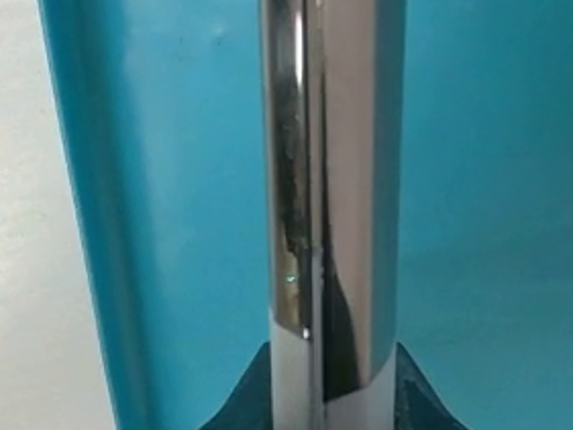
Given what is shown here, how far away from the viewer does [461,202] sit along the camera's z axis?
0.505ft

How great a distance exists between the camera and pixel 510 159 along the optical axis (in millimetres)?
147

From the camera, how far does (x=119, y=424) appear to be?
19.7 centimetres

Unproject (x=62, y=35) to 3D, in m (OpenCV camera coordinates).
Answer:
(-0.035, -0.028, 0.143)

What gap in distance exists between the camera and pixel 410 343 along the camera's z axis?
17.7 cm

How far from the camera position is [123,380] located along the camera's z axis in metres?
0.19

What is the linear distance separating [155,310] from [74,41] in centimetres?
6.1

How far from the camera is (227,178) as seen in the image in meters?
0.16

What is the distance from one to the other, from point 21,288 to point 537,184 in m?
0.11

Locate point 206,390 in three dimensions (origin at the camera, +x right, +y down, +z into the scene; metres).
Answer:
(-0.017, 0.039, 0.196)

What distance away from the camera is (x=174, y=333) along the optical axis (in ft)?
0.61

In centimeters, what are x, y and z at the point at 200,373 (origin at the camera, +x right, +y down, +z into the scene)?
(-1.8, 3.5, 19.3)

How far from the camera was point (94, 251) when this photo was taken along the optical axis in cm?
16.9

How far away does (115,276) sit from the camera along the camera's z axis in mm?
177

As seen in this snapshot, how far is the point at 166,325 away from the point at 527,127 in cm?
8.6
